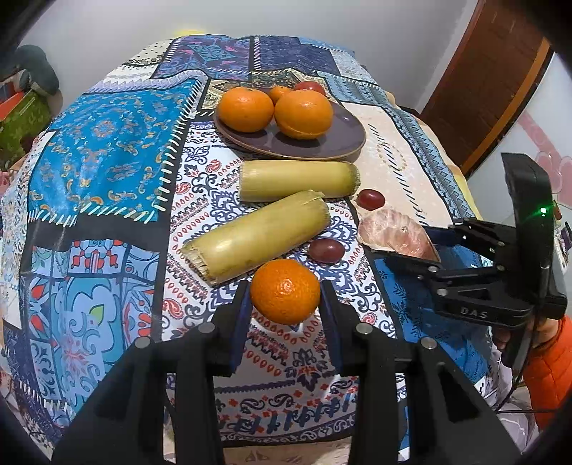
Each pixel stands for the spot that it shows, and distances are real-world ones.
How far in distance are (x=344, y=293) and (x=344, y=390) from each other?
0.241 feet

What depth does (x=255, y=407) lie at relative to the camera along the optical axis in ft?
0.32

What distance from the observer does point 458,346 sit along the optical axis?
13.2 centimetres

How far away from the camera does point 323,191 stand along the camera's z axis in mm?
194

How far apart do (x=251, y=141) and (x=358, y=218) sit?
0.14 m

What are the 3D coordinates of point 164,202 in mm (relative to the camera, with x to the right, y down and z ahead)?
(-108, -24, 172)

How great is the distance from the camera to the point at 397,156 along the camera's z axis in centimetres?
28.5

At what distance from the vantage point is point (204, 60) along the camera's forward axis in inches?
12.79

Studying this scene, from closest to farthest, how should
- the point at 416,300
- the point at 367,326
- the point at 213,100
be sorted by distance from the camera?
the point at 367,326
the point at 416,300
the point at 213,100

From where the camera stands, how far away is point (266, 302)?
0.10m

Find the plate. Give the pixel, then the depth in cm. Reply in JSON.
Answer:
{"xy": [322, 143], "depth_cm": 24.8}

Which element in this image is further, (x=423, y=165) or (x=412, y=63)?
(x=412, y=63)

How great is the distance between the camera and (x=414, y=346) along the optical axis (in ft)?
0.21

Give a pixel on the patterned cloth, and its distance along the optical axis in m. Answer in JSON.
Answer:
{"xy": [107, 150], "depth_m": 0.173}

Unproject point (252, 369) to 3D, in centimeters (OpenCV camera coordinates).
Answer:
(-2.2, 8.7, 11.6)

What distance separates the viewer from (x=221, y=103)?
204 mm

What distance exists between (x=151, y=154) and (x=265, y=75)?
291 millimetres

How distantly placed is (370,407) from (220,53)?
0.58 meters

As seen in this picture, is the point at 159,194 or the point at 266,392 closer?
the point at 266,392
